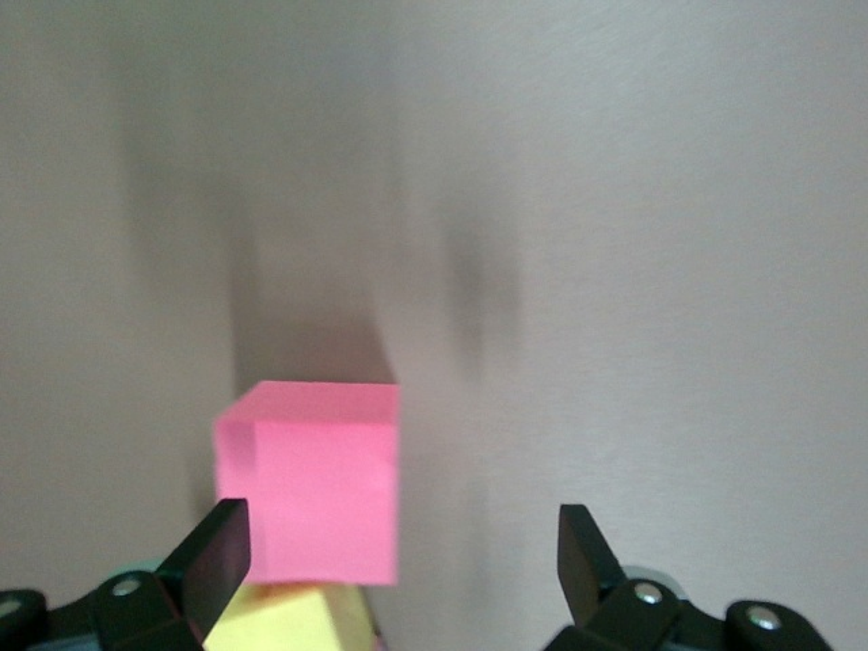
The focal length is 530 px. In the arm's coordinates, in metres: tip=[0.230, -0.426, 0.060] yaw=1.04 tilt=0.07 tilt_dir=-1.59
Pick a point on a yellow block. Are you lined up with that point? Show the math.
Yellow block: pixel (293, 625)
Going straight down, the gripper lands at: (425, 450)
Error right in the image ≈ -0.042 m
Error up in the image ≈ -0.042 m
Image right, in the arm's axes = (cos(yaw), sin(yaw)) = (cos(1.04), sin(1.04)) = (0.506, 0.862)
Image up, in the arm's axes = (-sin(yaw), cos(yaw)) = (-0.862, 0.506)
Move = error right × image right + error up × image up = -0.042 × (0.506, 0.862) + (-0.042) × (-0.862, 0.506) = (0.015, -0.057) m
Goal = tip + move = (0.230, -0.426) + (0.015, -0.057) = (0.245, -0.483) m
Length of the move = √(0.015² + (-0.057)²) = 0.059 m
Lined up (within 0.02 m)? 0.059 ≥ 0.02, so no
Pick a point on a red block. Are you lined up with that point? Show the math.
Red block: pixel (309, 495)
Going straight down, the gripper lands at: (425, 450)
Error right in the image ≈ -0.033 m
Error up in the image ≈ 0.007 m, after correcting for the viewing angle (in raw pixels, the point is below the landing spot)
Image right, in the arm's axes = (cos(yaw), sin(yaw)) = (cos(1.04), sin(1.04)) = (0.506, 0.862)
Image up, in the arm's axes = (-sin(yaw), cos(yaw)) = (-0.862, 0.506)
Move = error right × image right + error up × image up = -0.033 × (0.506, 0.862) + 0.007 × (-0.862, 0.506) = (-0.023, -0.025) m
Goal = tip + move = (0.230, -0.426) + (-0.023, -0.025) = (0.207, -0.451) m
Length of the move = √((-0.023)² + (-0.025)²) = 0.034 m
Lined up (within 0.02 m)? 0.034 ≥ 0.02, so no
